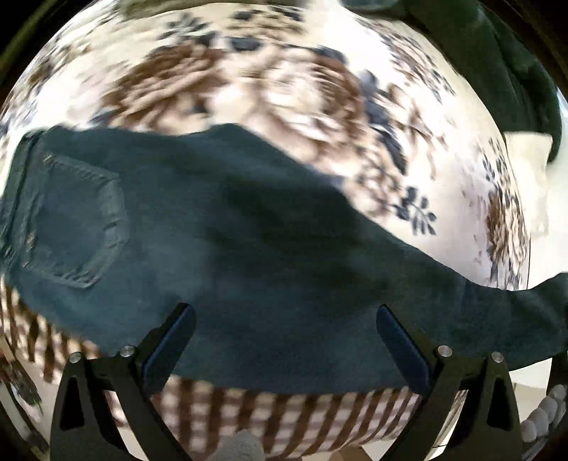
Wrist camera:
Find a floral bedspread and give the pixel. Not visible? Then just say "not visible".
x=305, y=92

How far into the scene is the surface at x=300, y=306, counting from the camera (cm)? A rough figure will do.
13

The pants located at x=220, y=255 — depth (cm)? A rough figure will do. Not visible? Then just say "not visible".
13

